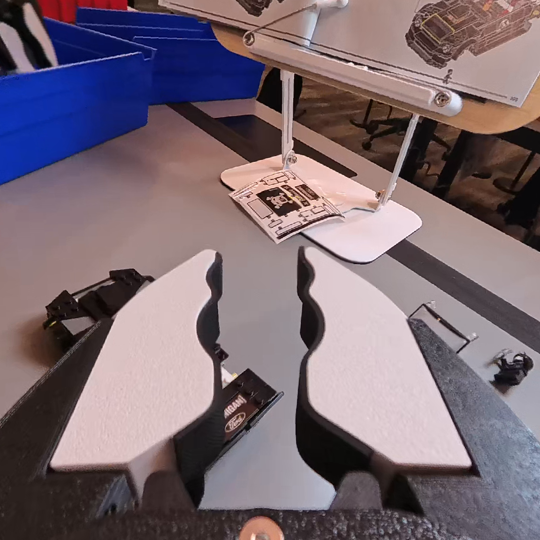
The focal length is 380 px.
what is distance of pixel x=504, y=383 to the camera approximately 0.294 m
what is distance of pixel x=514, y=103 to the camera approximately 0.301 m
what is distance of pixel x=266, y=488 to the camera approximately 0.205 m
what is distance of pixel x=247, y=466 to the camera approximately 0.213 m
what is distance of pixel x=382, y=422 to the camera approximately 0.069 m
